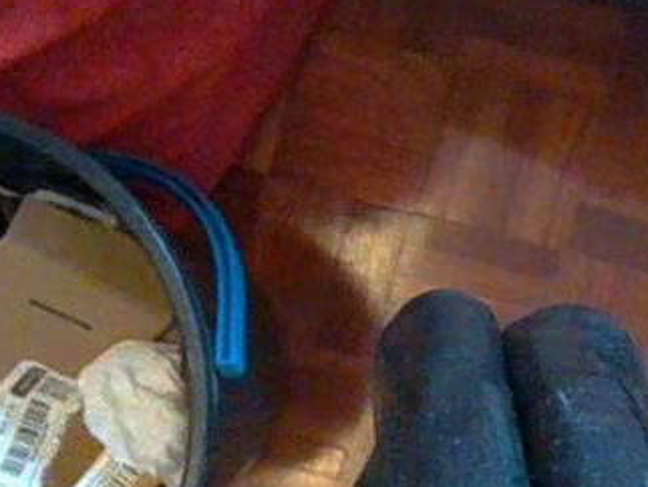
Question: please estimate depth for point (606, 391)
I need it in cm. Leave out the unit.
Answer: 6.8

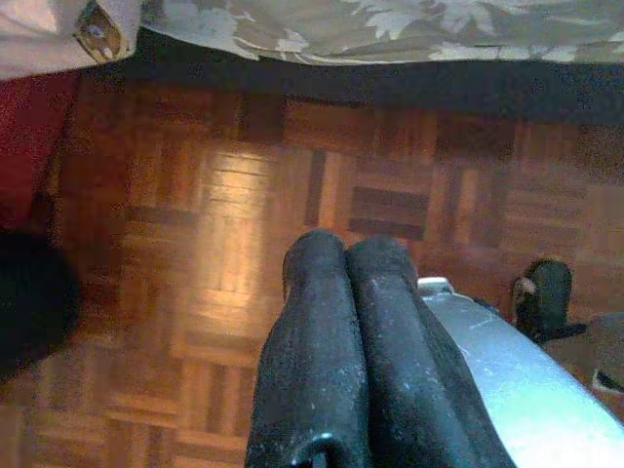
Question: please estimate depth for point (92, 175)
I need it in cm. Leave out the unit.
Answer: 68.4

